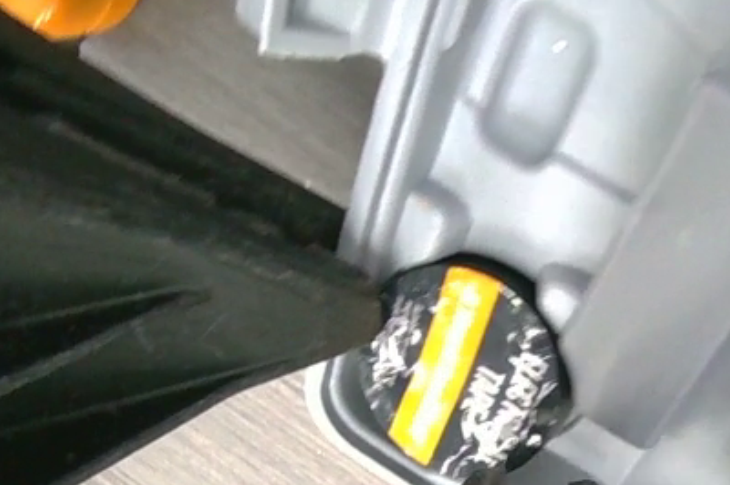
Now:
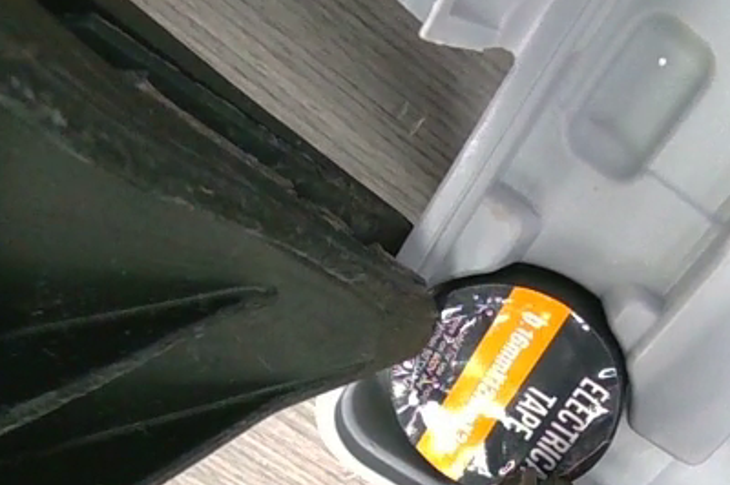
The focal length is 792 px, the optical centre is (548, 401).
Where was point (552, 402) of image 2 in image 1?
[500, 380]
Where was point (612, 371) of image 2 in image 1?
[548, 350]
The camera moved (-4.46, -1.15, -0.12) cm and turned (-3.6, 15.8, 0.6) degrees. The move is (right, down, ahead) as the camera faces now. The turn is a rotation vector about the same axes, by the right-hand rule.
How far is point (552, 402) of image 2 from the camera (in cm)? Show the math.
In image 1: (500, 380)
Lens distortion: small
Without the rotation = (500, 380) rotated by (3.6, -15.8, -0.6) degrees = (270, 329)
Shift in x = 270 - 552 = -282 px
Pixels from centre = 270 - 548 = -278 px
Depth = (focal length · move right - pixels from centre · move ahead) / shift = (792 · (-4.46) - (-278) · (-0.12)) / (-282) = (-3532.32 - 33.36) / (-282) = -3565.68 / (-282) = 12.6 cm
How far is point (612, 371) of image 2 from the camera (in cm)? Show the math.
In image 1: (548, 350)
Lens distortion: small
Without the rotation = (548, 350) rotated by (3.6, -15.8, -0.6) degrees = (322, 298)
Shift in x = 322 - 612 = -290 px
Pixels from centre = 322 - 548 = -226 px
Depth = (focal length · move right - pixels from centre · move ahead) / shift = (792 · (-4.46) - (-226) · (-0.12)) / (-290) = (-3532.32 - 27.12) / (-290) = -3559.44 / (-290) = 12.3 cm
